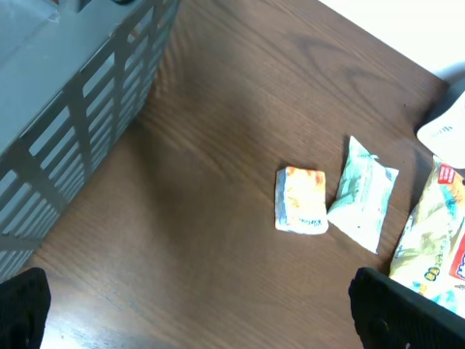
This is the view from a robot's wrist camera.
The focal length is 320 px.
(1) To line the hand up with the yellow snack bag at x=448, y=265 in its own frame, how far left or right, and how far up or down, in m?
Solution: right 0.280 m, down 0.170 m
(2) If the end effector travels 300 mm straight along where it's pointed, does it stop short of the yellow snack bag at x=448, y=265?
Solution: nope
